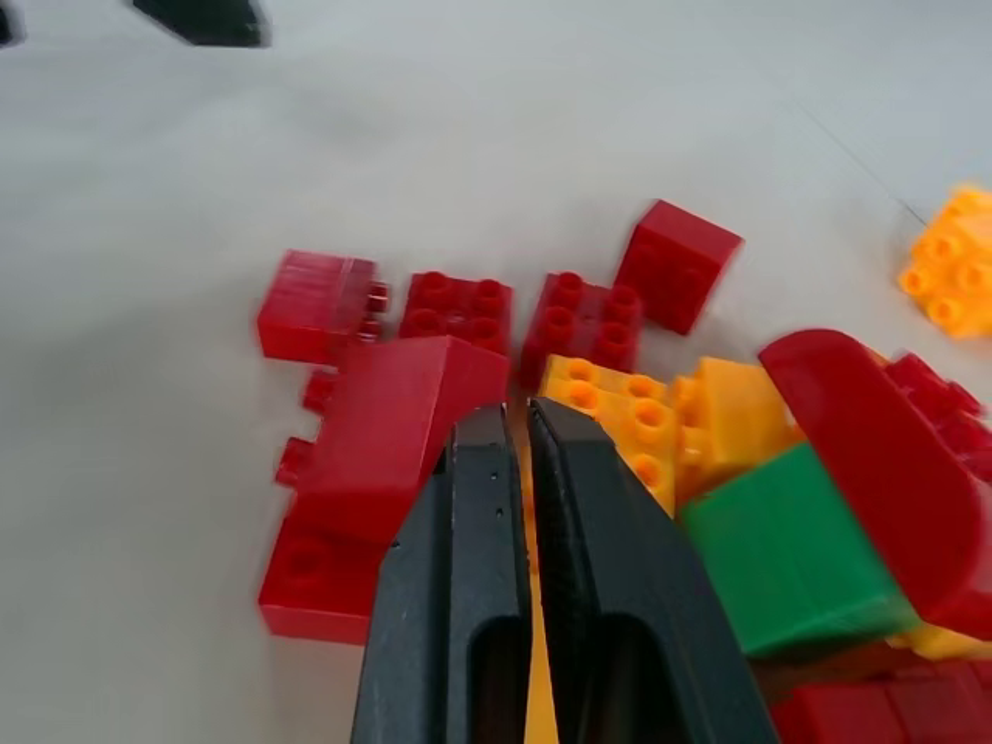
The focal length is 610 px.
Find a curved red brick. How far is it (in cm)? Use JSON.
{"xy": [874, 450], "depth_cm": 11.0}
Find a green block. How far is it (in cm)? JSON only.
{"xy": [791, 558], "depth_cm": 11.6}
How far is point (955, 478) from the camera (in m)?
0.100
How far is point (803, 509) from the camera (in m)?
0.117
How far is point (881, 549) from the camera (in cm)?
10.2
